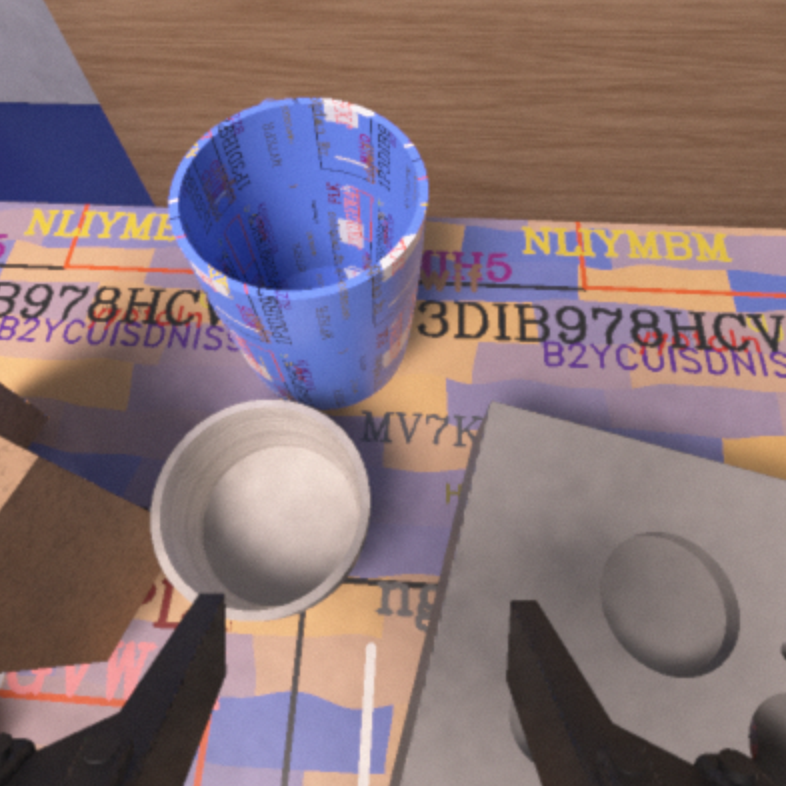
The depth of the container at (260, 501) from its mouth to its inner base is 4.3 cm.
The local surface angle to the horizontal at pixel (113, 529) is 90 degrees.
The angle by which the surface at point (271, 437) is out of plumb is 6 degrees.
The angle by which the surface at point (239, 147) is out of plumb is 0 degrees.
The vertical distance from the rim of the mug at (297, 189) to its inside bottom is 10.3 cm.
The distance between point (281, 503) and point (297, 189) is 14.1 cm.
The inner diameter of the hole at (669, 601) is 4.5 cm.
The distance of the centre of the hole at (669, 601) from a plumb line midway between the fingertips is 9.9 cm.
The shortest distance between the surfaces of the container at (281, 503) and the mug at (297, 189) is 1.3 cm.
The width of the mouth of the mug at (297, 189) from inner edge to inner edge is 8.4 cm.
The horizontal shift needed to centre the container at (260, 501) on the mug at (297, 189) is 9.8 cm.
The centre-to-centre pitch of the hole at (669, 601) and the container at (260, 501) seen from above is 14.4 cm.
